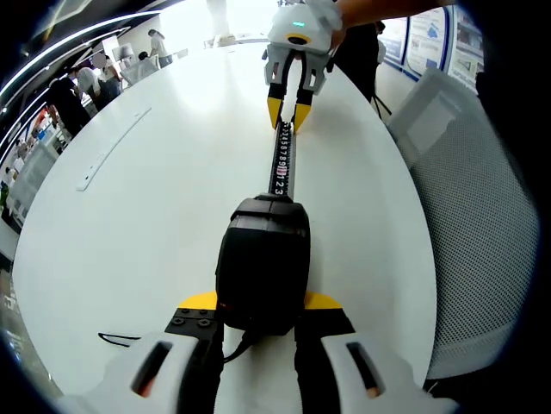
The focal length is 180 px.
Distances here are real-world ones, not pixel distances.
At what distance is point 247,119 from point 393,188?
25.0 cm

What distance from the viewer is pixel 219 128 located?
27.0cm

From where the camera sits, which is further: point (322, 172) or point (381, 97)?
point (381, 97)

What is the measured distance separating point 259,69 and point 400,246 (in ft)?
2.099

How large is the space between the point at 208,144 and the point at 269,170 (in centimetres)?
10.9

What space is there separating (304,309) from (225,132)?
10.37 inches

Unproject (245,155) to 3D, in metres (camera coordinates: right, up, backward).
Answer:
(-0.030, 0.070, -0.230)

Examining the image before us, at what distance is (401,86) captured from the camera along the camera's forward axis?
1.366 metres

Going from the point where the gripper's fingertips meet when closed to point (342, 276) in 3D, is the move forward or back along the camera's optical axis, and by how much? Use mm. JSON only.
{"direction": "forward", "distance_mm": 31}

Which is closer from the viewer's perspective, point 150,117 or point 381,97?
point 150,117

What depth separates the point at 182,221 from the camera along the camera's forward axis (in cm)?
18.0

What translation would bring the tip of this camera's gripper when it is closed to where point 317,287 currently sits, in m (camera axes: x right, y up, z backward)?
(0.038, -0.009, -0.027)

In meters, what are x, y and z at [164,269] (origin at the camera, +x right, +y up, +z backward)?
(-0.103, -0.060, -0.151)

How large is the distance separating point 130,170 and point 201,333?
0.944 feet

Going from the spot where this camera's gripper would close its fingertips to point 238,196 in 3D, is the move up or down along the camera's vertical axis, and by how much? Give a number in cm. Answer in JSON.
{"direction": "up", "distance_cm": 7.2}

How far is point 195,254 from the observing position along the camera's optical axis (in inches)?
6.30

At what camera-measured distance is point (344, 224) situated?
17.3cm

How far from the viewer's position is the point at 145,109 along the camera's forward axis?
0.382 meters

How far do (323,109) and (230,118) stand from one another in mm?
176

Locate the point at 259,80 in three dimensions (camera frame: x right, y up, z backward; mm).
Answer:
(-25, 349, -406)

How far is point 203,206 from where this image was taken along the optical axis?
0.621 ft

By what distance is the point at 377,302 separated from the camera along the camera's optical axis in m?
0.129

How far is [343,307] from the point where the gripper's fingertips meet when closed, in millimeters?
69

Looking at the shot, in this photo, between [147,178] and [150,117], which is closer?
[147,178]

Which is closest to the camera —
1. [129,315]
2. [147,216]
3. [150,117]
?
[129,315]

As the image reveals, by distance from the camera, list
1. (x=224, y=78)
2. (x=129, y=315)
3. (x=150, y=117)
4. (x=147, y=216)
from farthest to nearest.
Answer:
(x=224, y=78) > (x=150, y=117) > (x=147, y=216) > (x=129, y=315)

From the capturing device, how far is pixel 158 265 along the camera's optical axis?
0.153 m
